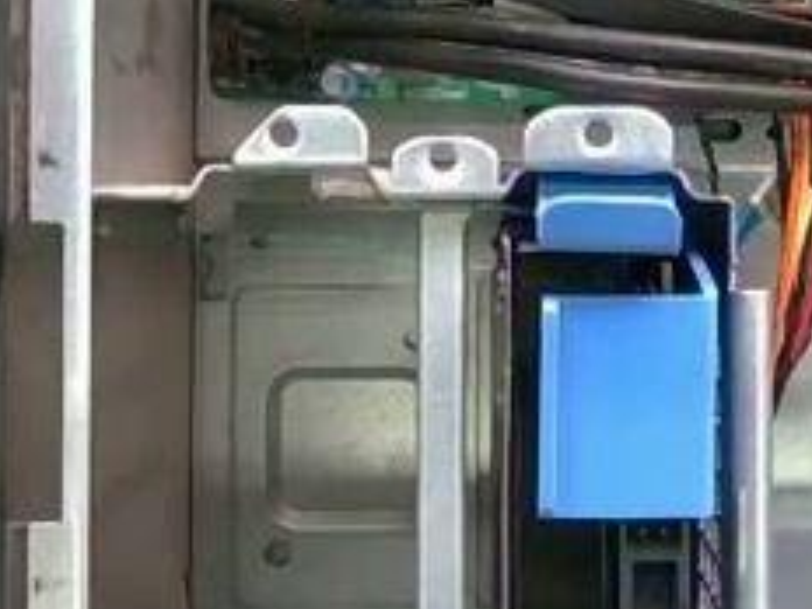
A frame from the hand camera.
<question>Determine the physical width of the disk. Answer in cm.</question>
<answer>~2.1 cm</answer>
